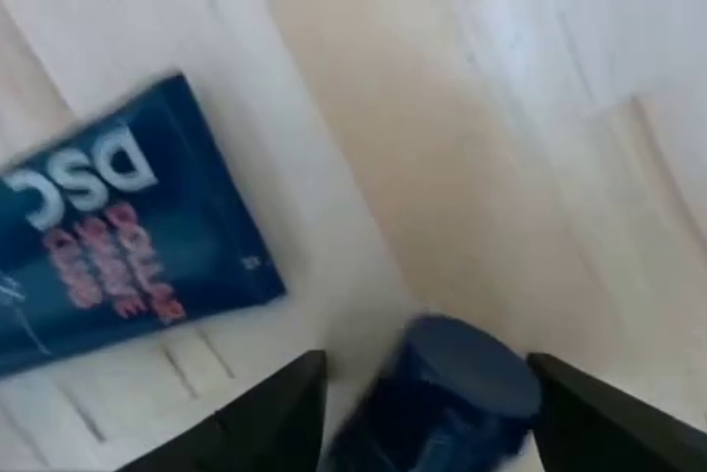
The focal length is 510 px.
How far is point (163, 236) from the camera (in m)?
0.096
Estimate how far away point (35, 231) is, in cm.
9.2
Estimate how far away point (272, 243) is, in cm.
10.4
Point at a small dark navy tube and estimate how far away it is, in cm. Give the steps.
Pixel: (100, 247)
Endpoints: (24, 159), (79, 352)
Apparent size = √((79 − 24)² + (352 − 159)²) = 201 px
Real size ≈ 3.7 cm
Distance from the camera = focal length × real size / apparent size = 510 × 3.7 / 201 = 9.4 cm
